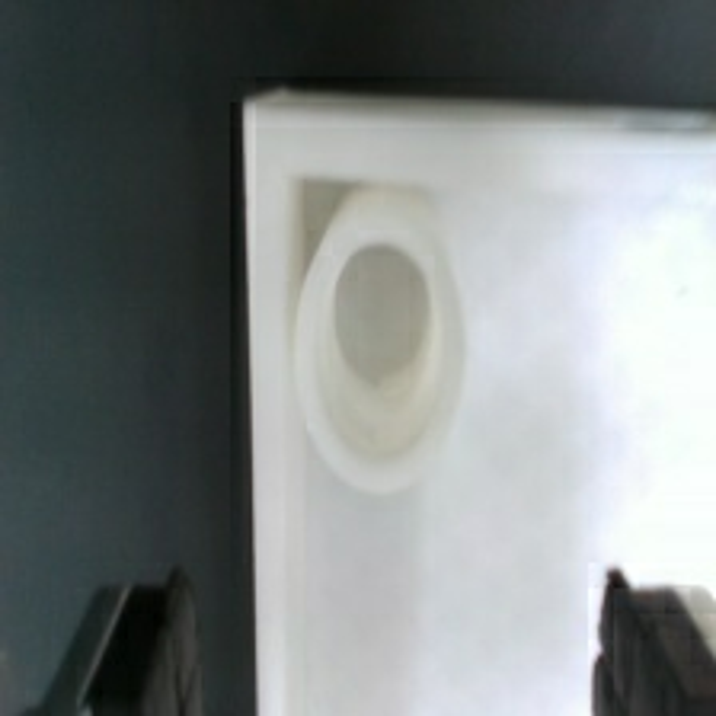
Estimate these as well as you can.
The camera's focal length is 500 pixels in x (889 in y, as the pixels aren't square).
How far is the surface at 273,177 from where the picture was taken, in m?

approximately 0.094 meters

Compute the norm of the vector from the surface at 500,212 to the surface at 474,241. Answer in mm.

approximately 7 millimeters

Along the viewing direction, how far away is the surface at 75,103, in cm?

approximately 12.1 centimeters

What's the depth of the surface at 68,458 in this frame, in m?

approximately 0.139 meters

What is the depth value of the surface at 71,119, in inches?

approximately 4.8 inches

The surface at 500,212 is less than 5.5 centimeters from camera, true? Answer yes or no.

no

